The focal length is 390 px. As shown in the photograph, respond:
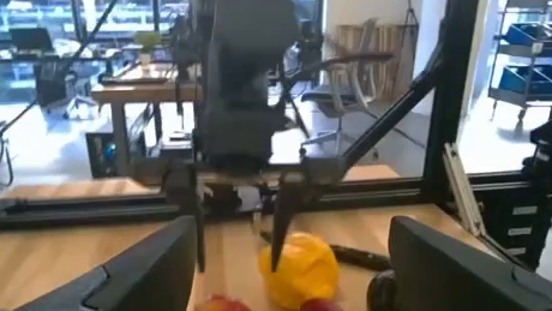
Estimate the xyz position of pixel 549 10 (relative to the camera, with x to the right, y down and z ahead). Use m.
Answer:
(2.717, -1.444, 3.957)

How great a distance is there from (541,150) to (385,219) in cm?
33.6

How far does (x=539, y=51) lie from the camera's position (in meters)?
4.010

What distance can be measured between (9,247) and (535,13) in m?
4.891

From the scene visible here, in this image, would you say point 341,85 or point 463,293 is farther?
point 341,85

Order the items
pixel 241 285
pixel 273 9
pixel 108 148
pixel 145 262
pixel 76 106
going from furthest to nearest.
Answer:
pixel 76 106 > pixel 108 148 > pixel 241 285 > pixel 273 9 > pixel 145 262

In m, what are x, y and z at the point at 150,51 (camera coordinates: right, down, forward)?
(-0.711, -0.590, 2.192)

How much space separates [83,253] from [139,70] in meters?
1.853

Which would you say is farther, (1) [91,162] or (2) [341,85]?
(2) [341,85]

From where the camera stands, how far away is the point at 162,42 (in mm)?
2066

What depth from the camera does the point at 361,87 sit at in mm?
3111

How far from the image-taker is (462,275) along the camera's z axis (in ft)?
0.244

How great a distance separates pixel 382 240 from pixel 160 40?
1866 mm

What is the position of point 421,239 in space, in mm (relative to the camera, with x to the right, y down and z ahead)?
(33, 19, 90)

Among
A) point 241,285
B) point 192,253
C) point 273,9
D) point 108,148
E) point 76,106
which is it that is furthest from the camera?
point 76,106

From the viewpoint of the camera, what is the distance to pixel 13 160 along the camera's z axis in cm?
312.0

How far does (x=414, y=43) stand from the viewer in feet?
13.676

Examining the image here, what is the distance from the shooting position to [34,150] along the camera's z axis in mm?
3344

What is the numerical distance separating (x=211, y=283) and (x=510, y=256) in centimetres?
39.6

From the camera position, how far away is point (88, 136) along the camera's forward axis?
2.290 metres

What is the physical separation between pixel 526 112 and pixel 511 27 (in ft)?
3.010

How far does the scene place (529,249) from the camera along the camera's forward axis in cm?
72.3
